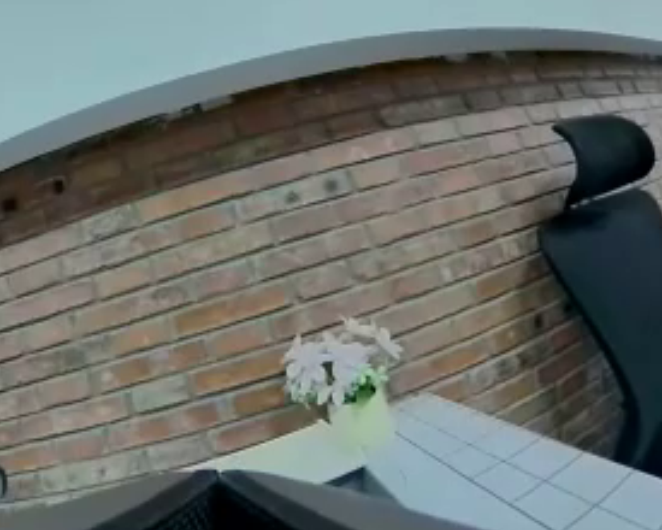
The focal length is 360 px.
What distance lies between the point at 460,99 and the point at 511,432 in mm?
740

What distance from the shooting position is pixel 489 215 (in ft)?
2.804

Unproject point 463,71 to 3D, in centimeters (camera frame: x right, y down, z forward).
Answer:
(35.3, -48.3, 90.7)

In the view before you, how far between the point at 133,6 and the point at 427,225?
73.4 centimetres

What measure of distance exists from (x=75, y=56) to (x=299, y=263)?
0.582m

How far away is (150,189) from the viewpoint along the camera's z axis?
655 millimetres

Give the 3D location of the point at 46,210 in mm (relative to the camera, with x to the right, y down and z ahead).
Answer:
(-563, -126, 588)

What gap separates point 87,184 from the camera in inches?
24.41

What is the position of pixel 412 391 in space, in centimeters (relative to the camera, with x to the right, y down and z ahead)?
(17.5, 25.2, 74.3)

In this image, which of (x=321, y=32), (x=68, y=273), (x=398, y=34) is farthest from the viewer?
(x=398, y=34)

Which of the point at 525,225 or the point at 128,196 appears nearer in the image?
the point at 128,196

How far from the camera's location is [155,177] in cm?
66.1

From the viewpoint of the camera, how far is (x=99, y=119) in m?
0.555

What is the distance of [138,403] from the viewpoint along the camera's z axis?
1.930 ft

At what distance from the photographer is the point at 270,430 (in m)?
0.653

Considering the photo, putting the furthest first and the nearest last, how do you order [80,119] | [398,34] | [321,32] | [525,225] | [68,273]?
1. [525,225]
2. [398,34]
3. [321,32]
4. [68,273]
5. [80,119]

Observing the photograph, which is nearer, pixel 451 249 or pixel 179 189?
pixel 179 189

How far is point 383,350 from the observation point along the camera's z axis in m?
0.600

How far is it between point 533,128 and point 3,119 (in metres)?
1.199

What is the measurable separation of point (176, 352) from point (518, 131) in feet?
3.169

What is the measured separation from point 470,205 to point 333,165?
0.323 metres

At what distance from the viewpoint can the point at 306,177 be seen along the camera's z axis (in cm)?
74.6
